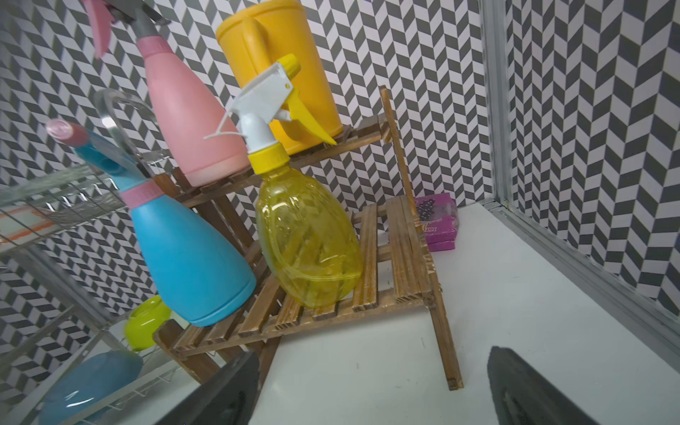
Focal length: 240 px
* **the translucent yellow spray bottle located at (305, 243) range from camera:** 8.2 inches.
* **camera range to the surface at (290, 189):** 7.9 inches.
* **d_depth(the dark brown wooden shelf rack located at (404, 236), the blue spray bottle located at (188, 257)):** 2.0 inches.
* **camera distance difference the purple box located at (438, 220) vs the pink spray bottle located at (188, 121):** 8.4 inches.
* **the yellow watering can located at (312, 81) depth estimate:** 9.5 inches.
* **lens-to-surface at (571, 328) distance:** 11.1 inches.
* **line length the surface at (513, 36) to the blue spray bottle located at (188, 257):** 23.1 inches.
